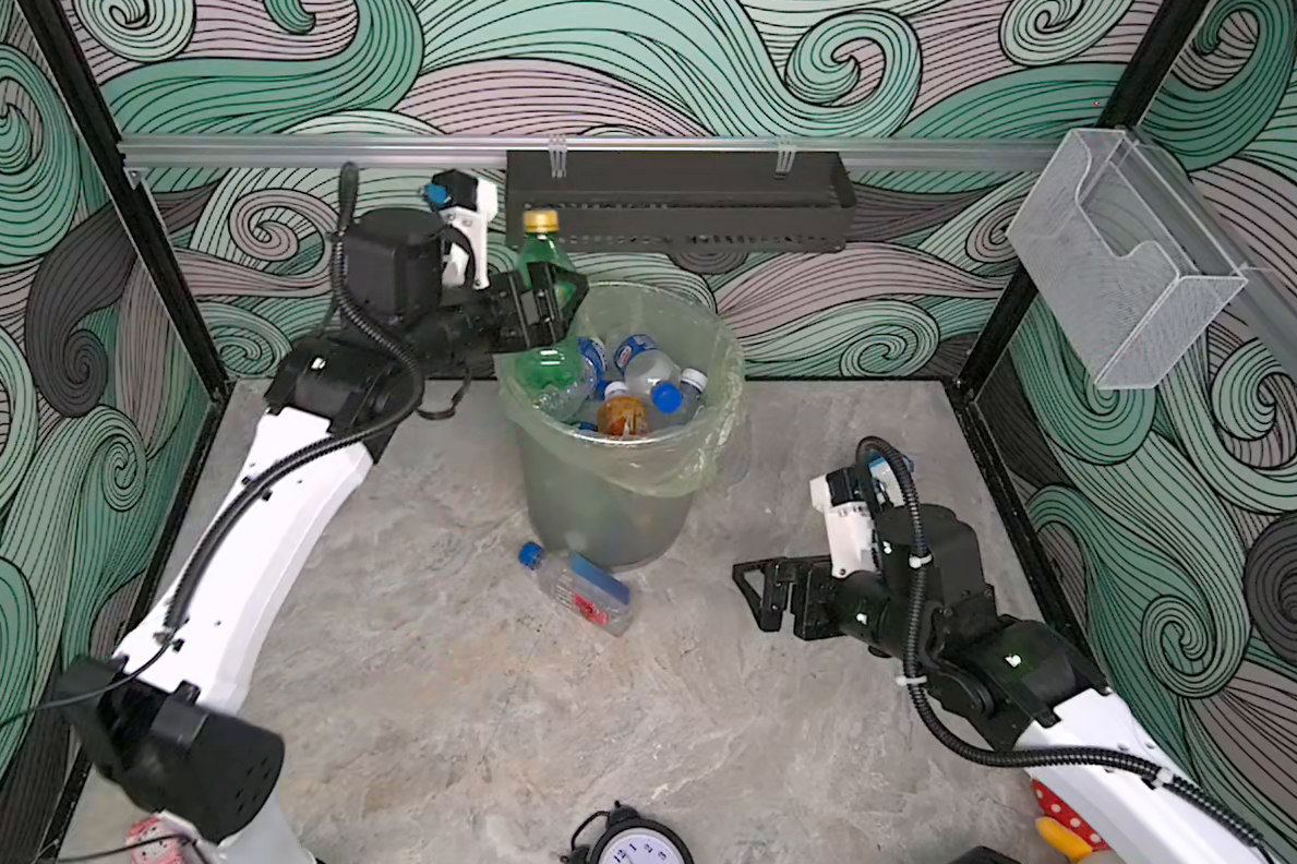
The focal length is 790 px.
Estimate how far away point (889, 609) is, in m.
0.62
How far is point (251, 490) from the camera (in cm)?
47.7
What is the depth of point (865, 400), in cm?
121.3
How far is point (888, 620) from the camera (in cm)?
61.6
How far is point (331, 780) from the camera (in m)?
0.85
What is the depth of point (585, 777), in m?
0.86
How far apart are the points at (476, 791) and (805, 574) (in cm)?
43.3
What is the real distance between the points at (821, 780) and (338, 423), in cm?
66.5
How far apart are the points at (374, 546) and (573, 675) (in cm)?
31.7
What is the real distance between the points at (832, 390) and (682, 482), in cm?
50.5
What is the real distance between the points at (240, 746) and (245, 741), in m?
0.006
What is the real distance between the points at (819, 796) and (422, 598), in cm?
50.8
